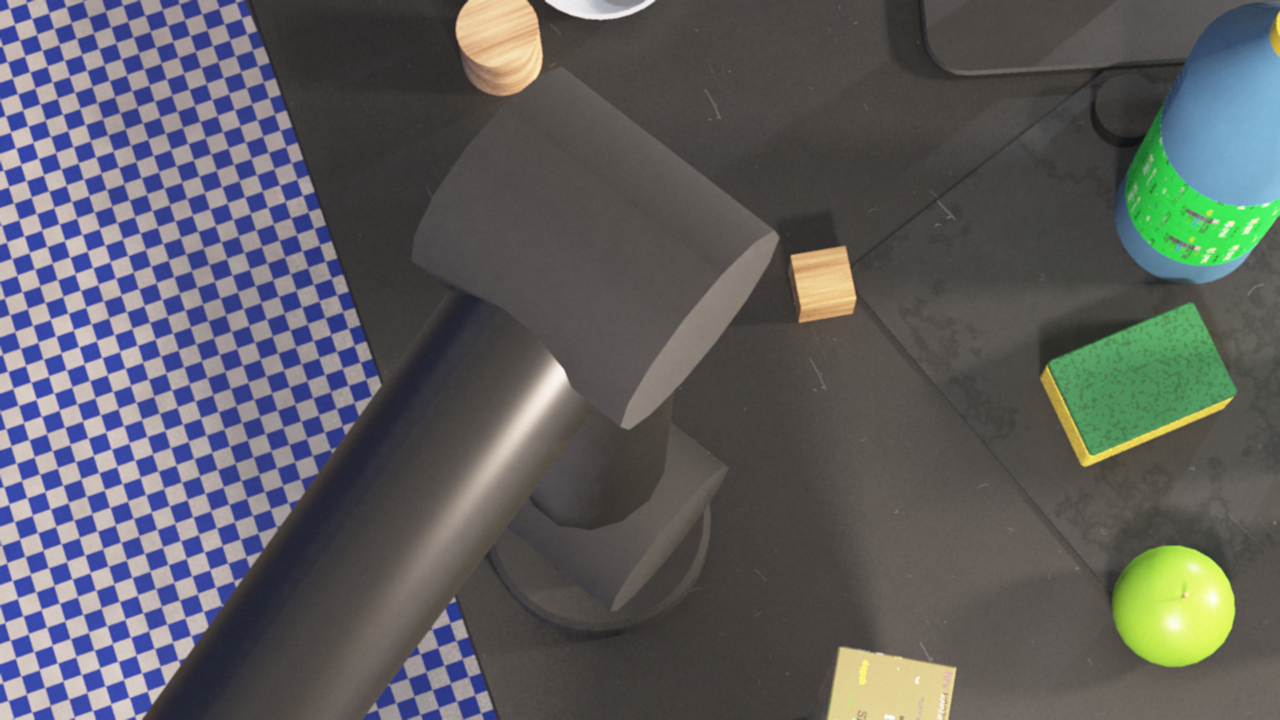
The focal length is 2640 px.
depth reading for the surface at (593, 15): 1.6 meters.
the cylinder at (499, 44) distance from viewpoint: 1.6 meters.
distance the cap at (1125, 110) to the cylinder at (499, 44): 0.4 meters.
